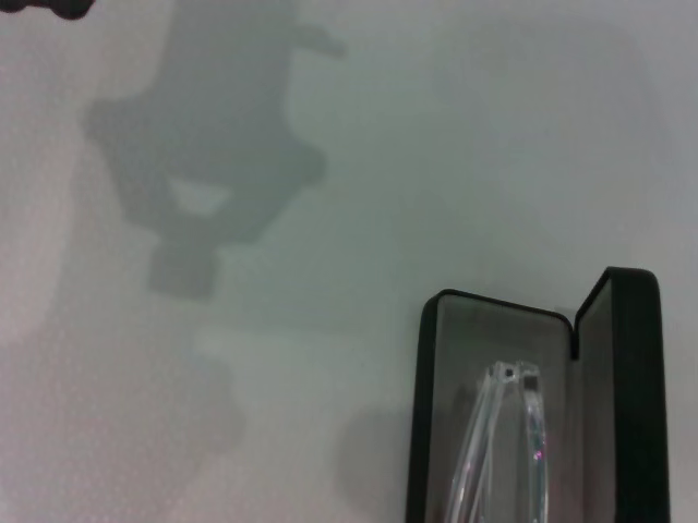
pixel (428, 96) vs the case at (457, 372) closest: The case at (457, 372).
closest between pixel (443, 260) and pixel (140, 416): Pixel (140, 416).
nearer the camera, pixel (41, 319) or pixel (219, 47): Pixel (41, 319).
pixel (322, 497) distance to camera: 9.9 inches.
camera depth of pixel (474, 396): 10.4 inches.
